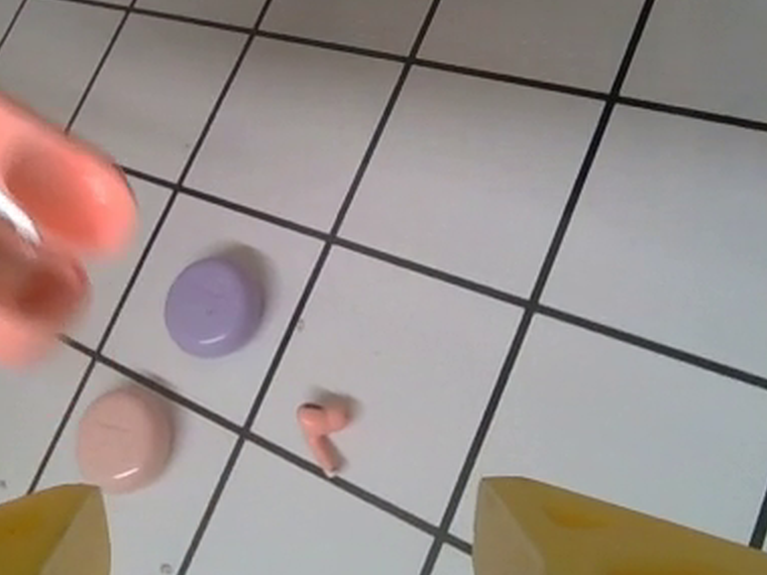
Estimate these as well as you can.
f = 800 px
The displacement taking the pink charging case at (11, 289) to the purple disc at (216, 299), expressed in the camera's left/right, up/down and forward/back, is 27 mm right, 21 mm down and 218 mm forward.
the on-screen vertical direction for getting the pink charging case at (11, 289) to the round pink disc at (126, 432) is down
toward the pink charging case at (11, 289), the camera-relative depth direction for the round pink disc at (126, 432): closer
To line up with the round pink disc at (126, 432), the gripper should sidestep left.
